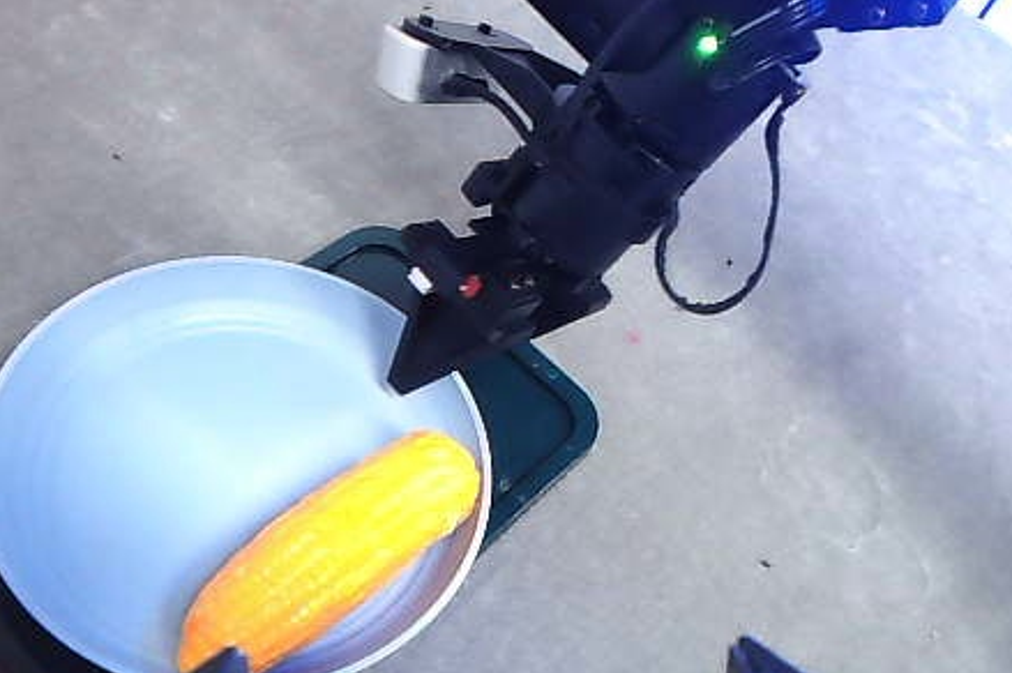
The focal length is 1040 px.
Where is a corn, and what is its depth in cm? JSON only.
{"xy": [333, 551], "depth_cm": 39.7}
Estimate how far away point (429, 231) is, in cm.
42.5
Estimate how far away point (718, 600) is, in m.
0.479
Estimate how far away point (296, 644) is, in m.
0.390
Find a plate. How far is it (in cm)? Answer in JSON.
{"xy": [130, 443], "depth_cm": 44.6}
